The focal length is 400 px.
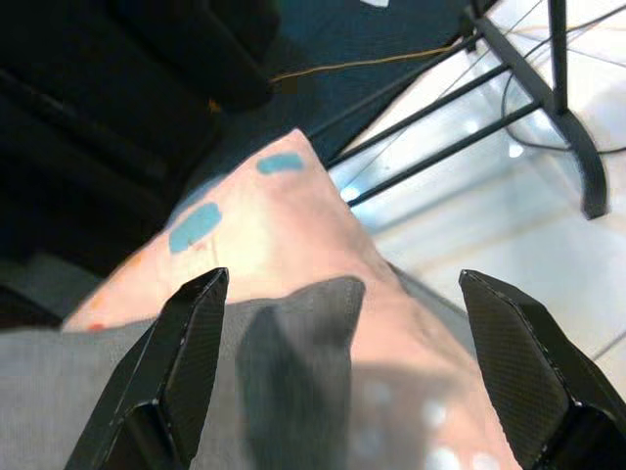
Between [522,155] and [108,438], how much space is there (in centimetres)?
87.3

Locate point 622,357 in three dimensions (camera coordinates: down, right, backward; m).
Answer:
(0.178, 0.429, -0.545)

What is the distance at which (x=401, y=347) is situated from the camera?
0.580 feet

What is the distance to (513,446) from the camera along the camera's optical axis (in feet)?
0.28

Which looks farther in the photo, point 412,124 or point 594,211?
point 412,124

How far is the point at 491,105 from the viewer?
862mm

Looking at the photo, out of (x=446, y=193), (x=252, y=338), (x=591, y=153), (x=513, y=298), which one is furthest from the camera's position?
(x=446, y=193)

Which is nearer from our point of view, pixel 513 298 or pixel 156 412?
pixel 156 412

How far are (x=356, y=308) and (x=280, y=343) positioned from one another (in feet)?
0.13

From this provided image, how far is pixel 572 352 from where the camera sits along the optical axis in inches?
2.99

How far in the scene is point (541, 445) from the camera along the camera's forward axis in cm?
7.4

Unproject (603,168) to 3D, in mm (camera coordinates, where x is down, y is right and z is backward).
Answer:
(-94, 456, -617)

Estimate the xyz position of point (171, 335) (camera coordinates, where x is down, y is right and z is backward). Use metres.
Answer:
(0.022, -0.029, -0.080)

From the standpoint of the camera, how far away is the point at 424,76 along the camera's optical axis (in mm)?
1046

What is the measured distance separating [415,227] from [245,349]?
739 mm

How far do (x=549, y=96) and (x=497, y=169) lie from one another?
16.2 cm

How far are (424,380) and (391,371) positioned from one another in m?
0.02

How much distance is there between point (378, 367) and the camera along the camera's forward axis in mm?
164

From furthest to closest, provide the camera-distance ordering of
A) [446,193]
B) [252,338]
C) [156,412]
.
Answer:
[446,193], [252,338], [156,412]

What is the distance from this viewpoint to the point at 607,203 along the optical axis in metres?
0.66

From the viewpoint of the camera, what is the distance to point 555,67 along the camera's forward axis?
2.103 feet

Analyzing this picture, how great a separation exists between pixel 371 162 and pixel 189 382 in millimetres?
929

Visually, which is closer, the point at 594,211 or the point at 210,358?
the point at 210,358
